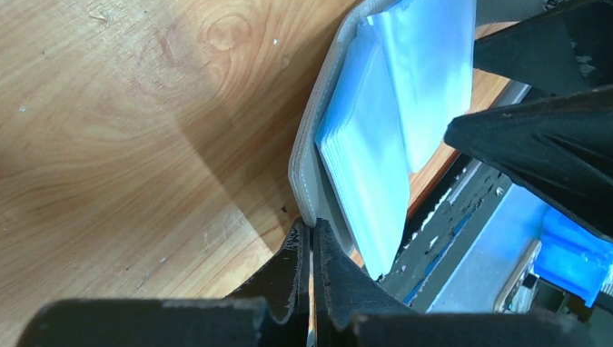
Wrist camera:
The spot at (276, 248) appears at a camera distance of 6.8 in.
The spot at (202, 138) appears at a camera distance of 5.0 in.
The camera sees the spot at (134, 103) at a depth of 4.2 in.
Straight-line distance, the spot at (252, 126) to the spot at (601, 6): 6.6 in.
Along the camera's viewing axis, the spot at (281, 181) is 6.3 in out.
